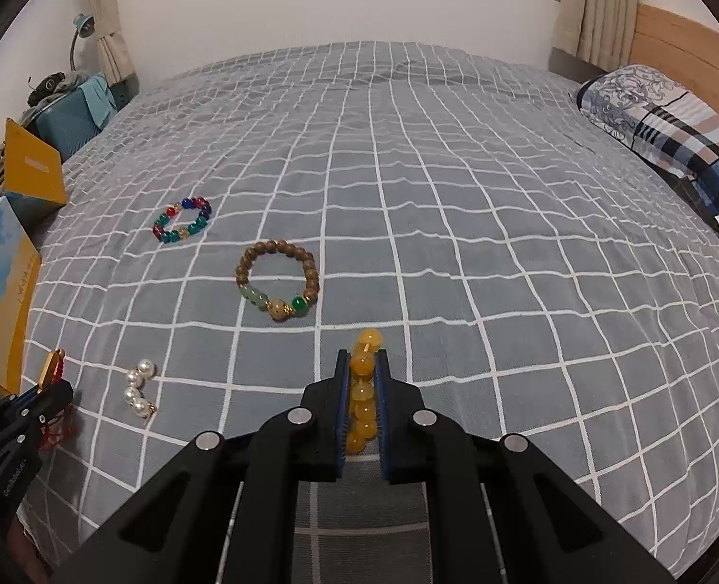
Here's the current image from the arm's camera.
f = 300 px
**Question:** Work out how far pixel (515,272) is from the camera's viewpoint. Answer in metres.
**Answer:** Its depth is about 0.190 metres.

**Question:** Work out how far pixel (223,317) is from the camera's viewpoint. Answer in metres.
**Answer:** Its depth is about 0.169 metres.

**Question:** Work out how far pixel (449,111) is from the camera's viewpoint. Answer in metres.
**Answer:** Its depth is about 0.450 metres.

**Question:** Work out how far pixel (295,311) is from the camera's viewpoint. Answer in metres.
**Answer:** Its depth is about 0.172 metres.

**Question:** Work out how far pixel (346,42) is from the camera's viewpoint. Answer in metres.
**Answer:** Its depth is about 0.744 metres.

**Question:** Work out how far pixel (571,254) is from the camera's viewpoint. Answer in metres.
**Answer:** Its depth is about 0.196 metres.

